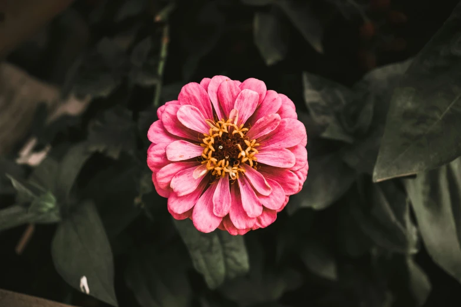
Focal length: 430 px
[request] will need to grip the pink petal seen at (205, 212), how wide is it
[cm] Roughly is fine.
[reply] 1cm.
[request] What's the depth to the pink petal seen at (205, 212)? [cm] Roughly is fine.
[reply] 16cm.
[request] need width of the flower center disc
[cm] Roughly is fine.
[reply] 2cm.
